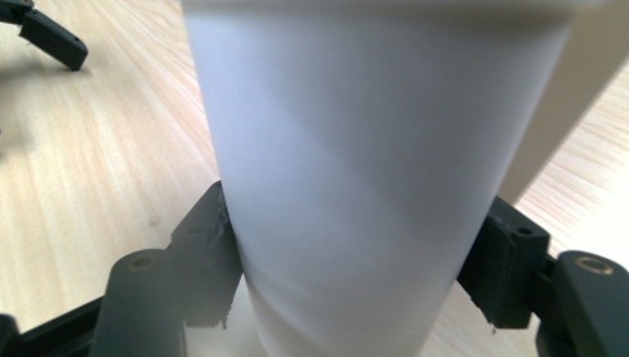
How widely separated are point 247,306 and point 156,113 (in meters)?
0.168

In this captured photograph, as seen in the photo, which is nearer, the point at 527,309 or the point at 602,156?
the point at 527,309

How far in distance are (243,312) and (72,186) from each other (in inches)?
5.12

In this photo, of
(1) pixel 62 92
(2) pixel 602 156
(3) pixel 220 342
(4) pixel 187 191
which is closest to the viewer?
(3) pixel 220 342

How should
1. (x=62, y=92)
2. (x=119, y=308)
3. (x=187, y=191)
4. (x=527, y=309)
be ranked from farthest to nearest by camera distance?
(x=62, y=92)
(x=187, y=191)
(x=527, y=309)
(x=119, y=308)

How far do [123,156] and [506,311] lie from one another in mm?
206

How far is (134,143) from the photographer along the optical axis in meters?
0.205

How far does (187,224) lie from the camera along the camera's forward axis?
7.5 centimetres

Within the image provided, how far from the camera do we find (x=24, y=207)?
169 mm

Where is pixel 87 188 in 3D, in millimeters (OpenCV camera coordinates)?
(-126, 5, 179)

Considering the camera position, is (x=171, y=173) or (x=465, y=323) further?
(x=171, y=173)

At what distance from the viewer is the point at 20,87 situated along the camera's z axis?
0.243 m

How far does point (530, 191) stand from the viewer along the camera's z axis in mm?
187

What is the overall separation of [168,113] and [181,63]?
7.1 cm

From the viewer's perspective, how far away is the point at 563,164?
0.205m

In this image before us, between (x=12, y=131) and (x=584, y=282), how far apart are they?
0.293 meters

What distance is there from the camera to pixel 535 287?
68mm

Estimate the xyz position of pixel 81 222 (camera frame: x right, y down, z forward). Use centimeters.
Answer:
(-11.7, 2.2, 16.2)

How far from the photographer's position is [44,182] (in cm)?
18.2

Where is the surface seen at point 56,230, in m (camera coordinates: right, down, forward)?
(-0.127, 0.025, 0.159)

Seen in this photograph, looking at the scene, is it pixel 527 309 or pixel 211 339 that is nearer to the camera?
pixel 527 309

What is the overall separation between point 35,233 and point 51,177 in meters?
0.040

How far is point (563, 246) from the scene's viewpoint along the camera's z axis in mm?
163
